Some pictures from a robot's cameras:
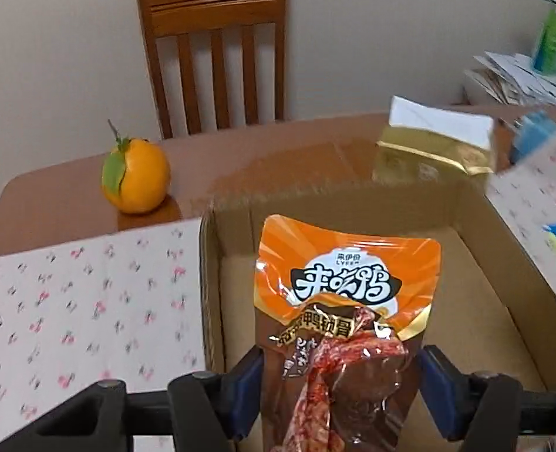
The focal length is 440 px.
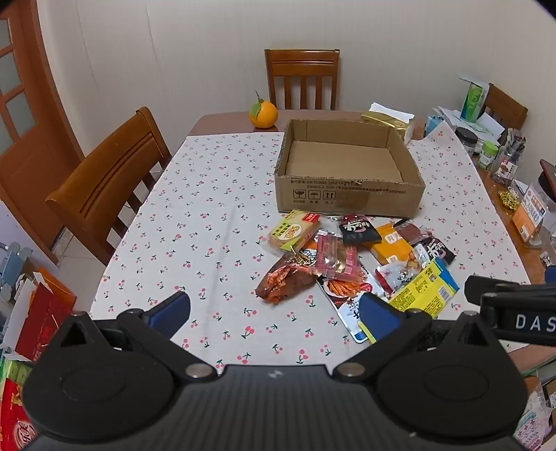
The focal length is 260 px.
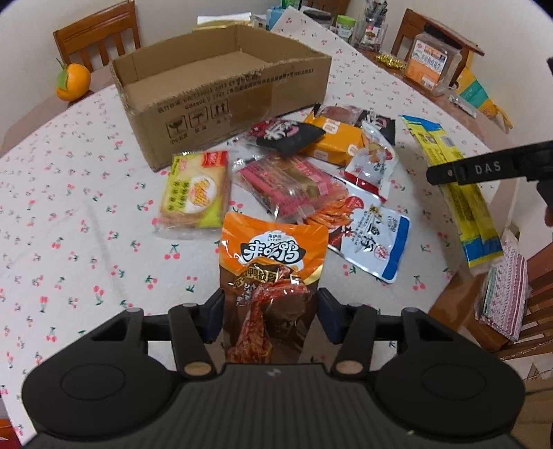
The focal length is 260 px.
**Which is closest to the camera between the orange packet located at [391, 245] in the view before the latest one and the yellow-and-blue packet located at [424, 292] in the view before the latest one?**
the yellow-and-blue packet

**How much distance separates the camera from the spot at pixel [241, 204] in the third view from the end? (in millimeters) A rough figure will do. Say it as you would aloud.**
three hundred seventy-two millimetres

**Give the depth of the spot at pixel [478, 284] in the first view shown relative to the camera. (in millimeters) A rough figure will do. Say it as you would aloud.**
three hundred sixty-five millimetres

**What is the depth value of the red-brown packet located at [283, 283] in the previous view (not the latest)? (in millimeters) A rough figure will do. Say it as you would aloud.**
three hundred thirty-nine millimetres

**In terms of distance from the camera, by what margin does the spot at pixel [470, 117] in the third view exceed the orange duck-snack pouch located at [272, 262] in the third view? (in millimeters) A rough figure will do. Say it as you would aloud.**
two hundred forty-eight millimetres

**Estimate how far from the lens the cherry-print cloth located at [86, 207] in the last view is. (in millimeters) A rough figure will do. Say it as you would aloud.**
two hundred twenty-two millimetres

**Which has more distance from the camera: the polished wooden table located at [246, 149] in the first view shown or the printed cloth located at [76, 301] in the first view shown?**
the polished wooden table

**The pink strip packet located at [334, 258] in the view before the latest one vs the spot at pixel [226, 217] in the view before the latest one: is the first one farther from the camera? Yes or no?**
no

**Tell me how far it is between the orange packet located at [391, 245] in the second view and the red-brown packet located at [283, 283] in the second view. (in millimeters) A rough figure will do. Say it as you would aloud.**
one hundred sixty-nine millimetres

